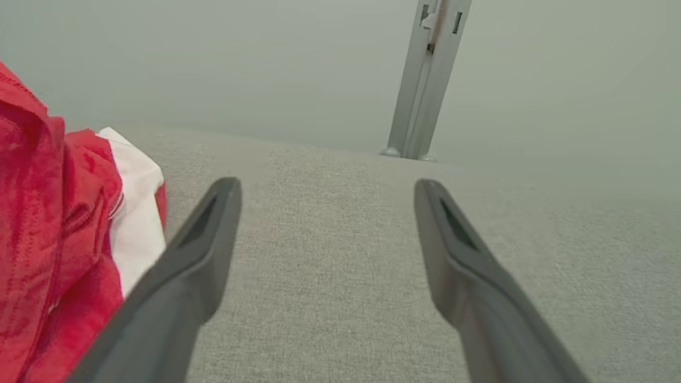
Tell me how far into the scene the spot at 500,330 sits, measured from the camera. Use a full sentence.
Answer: The z-distance from the camera to the spot at 500,330 is 7.1 cm.
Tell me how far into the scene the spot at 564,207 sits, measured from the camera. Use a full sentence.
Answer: The z-distance from the camera to the spot at 564,207 is 44.6 cm.
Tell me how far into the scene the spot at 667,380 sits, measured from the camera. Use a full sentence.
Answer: The z-distance from the camera to the spot at 667,380 is 27.2 cm.
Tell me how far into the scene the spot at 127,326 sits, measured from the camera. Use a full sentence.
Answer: The z-distance from the camera to the spot at 127,326 is 6.6 cm.
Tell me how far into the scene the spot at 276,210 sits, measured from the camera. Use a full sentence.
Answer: The z-distance from the camera to the spot at 276,210 is 35.8 cm.
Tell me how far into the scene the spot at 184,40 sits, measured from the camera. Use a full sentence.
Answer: The z-distance from the camera to the spot at 184,40 is 71.8 cm.
